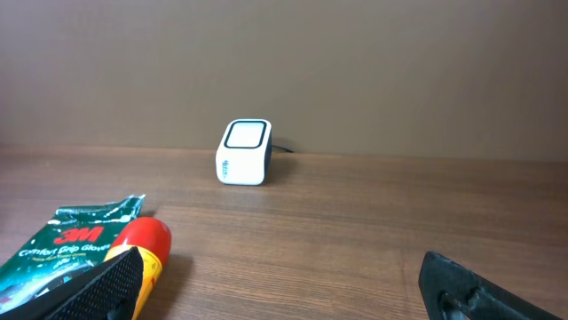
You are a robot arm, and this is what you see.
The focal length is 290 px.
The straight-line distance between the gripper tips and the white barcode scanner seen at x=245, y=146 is 438 millimetres.
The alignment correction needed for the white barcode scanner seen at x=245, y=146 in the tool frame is 68 millimetres to the left and 125 millimetres down.
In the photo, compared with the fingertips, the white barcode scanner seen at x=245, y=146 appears higher.
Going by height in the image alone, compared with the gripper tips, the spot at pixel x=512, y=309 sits lower.
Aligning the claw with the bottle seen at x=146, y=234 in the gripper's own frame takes 151 millimetres to the left and 137 millimetres down.
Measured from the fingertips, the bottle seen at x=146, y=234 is 273 millimetres away.
